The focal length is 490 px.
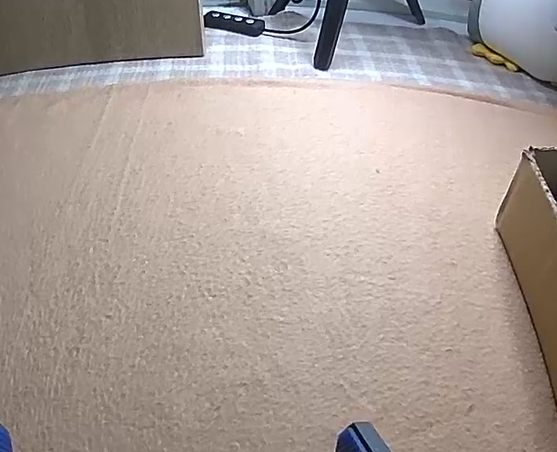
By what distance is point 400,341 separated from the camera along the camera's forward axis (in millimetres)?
251

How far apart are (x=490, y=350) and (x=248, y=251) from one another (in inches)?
5.93

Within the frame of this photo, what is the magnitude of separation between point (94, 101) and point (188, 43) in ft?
0.355

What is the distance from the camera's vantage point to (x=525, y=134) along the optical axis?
0.399 m

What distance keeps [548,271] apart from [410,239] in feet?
0.292

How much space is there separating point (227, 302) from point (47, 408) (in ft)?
0.361

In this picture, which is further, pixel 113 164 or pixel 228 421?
pixel 113 164

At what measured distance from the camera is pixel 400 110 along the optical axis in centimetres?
39.5

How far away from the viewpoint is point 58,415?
0.211 m

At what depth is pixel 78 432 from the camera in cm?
20.7

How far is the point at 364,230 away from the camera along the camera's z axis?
0.302 meters

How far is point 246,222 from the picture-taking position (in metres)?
0.302

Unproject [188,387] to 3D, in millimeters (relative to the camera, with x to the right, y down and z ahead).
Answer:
(-42, 78, 227)

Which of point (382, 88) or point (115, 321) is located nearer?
point (115, 321)

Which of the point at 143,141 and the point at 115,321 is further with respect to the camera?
the point at 143,141

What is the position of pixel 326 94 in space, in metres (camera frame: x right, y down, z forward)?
(0.043, -0.110, 0.405)

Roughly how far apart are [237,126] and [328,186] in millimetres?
89

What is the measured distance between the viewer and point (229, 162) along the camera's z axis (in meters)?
0.339

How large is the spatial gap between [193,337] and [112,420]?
0.196ft

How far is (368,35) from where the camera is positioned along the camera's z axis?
499mm

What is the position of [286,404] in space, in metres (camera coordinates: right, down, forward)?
(0.006, 0.084, 0.225)

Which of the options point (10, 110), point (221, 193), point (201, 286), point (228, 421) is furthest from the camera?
point (10, 110)

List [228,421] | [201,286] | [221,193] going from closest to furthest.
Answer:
[228,421] < [201,286] < [221,193]
